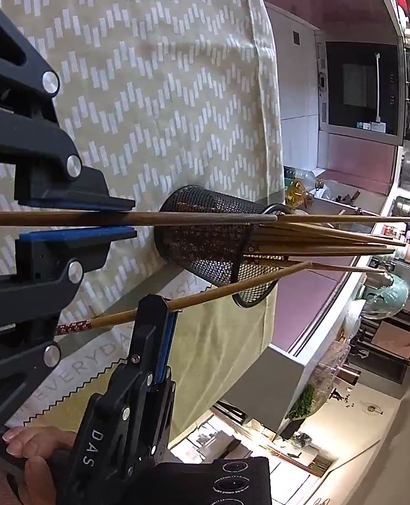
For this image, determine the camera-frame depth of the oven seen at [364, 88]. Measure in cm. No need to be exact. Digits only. 163
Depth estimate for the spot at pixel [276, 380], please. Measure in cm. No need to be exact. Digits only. 84
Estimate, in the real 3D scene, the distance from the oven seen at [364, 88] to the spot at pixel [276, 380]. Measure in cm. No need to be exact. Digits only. 217
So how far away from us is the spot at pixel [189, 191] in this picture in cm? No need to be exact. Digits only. 25
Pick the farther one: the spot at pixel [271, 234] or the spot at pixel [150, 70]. spot at pixel [271, 234]
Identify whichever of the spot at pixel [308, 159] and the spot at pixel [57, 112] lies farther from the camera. spot at pixel [308, 159]
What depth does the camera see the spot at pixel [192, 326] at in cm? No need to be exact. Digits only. 35
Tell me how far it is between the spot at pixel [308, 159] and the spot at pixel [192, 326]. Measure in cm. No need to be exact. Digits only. 220
